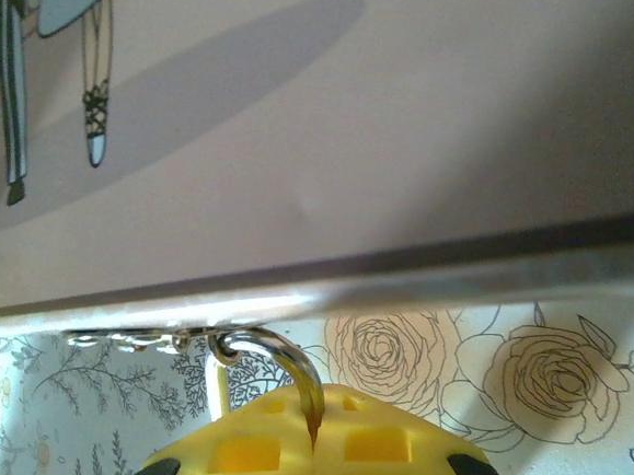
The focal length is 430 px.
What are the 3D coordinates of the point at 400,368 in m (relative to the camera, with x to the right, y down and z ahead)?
(0.023, 0.036, 0.117)

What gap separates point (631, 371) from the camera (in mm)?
89

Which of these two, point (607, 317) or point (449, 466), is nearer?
point (449, 466)

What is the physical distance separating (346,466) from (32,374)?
0.24m

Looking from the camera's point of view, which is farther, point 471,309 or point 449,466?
point 471,309

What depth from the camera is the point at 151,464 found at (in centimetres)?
6.1

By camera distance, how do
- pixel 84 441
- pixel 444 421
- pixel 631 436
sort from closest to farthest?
pixel 631 436 → pixel 444 421 → pixel 84 441

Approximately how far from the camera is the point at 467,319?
4.25 inches

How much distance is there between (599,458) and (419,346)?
4.4 centimetres

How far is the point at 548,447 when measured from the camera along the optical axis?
0.10 meters

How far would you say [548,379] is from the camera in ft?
0.32

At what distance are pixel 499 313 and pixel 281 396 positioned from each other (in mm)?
57

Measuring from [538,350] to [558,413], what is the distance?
14mm

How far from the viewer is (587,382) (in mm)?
93

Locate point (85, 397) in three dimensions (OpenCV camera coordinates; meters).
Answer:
(-0.113, 0.078, 0.202)

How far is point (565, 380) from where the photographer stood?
0.312 ft

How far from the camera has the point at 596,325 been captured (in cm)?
9.3
